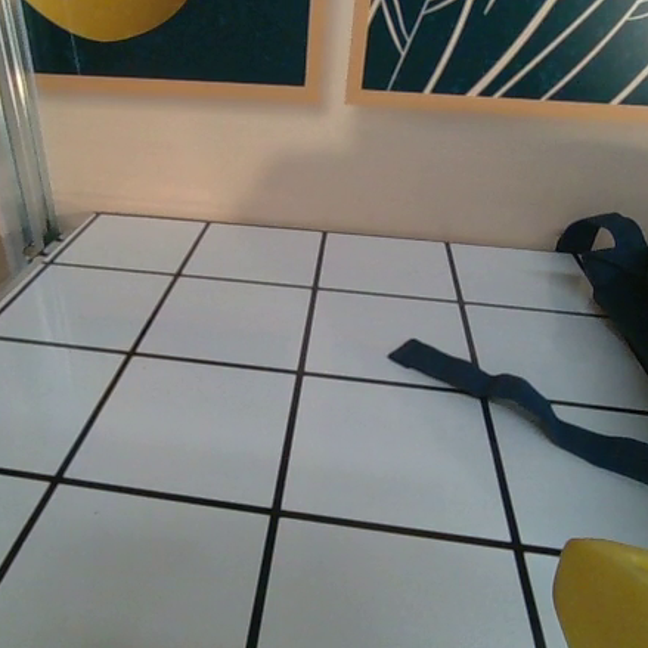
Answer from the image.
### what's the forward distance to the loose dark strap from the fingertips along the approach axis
Approx. 18.6 centimeters.

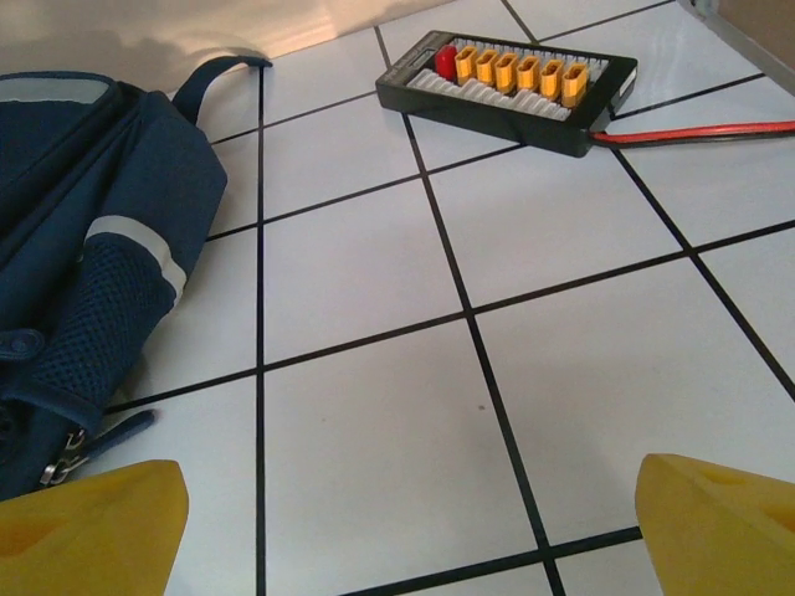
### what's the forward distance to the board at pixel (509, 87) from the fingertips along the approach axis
Approx. 24.3 centimeters.

